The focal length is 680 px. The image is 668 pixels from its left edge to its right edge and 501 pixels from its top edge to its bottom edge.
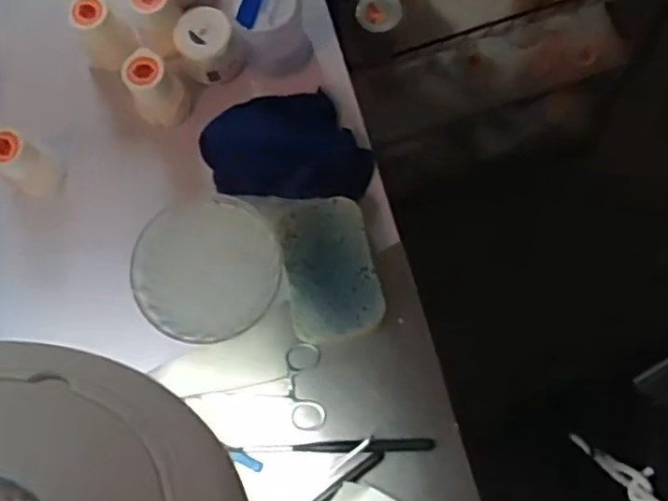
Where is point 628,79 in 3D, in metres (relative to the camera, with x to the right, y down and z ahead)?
(0.601, -0.348, 1.398)

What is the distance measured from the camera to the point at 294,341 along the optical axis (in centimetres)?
57.4

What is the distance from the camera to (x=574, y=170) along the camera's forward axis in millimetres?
1476

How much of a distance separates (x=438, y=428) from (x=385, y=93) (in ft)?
2.314

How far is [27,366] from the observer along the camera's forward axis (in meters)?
0.316

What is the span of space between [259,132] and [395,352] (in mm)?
228

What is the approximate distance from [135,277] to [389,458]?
252 millimetres

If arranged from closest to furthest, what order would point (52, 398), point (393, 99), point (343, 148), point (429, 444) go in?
point (52, 398) → point (429, 444) → point (343, 148) → point (393, 99)

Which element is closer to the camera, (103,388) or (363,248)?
(103,388)

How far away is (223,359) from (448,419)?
0.194 metres

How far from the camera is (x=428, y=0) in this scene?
2.938ft

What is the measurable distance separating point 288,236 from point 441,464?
224 millimetres

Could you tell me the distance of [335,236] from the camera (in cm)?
56.2

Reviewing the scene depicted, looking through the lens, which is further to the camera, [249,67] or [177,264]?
[249,67]

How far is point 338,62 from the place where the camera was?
0.640 metres

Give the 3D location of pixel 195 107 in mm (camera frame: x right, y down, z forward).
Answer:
(-129, -132, 633)

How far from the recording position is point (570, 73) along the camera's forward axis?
1119mm

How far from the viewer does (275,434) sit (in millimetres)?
551

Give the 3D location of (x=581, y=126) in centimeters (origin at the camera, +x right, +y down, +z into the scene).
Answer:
(52.4, -26.2, 144.5)

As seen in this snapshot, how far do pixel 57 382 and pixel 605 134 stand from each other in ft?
4.500

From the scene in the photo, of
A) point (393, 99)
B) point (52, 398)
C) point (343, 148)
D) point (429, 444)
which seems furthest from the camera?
point (393, 99)

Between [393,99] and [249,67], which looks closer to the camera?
[249,67]

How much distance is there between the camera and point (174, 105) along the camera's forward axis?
0.615 meters
